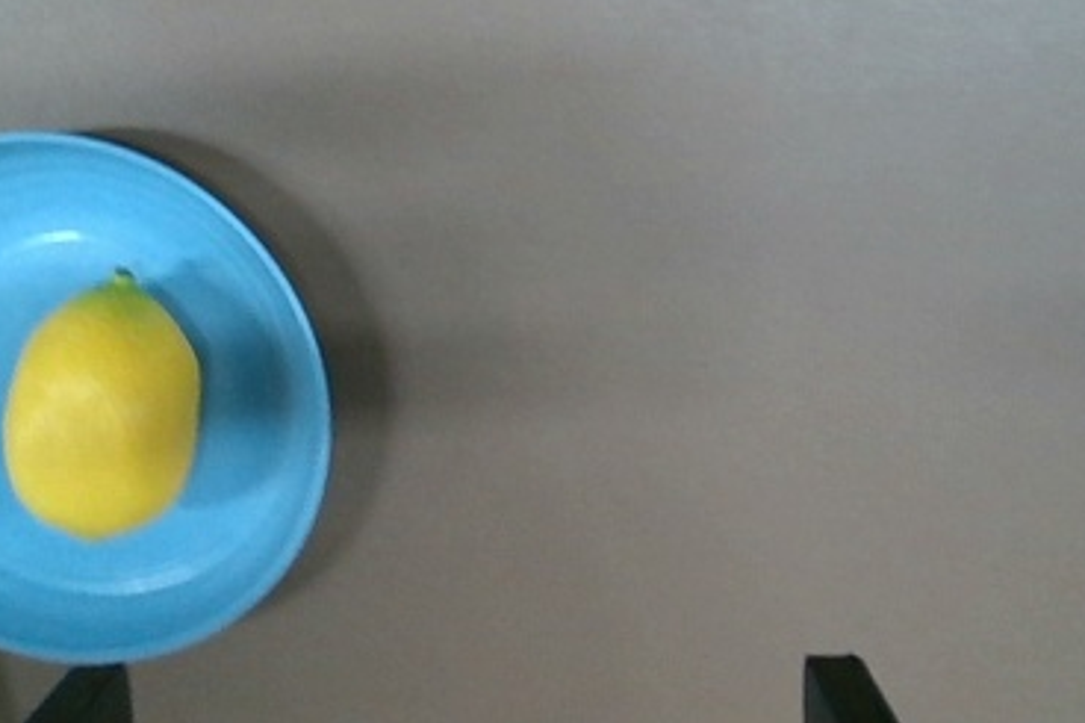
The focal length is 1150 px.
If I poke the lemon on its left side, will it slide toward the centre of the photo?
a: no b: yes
b
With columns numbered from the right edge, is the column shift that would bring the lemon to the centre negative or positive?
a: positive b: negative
b
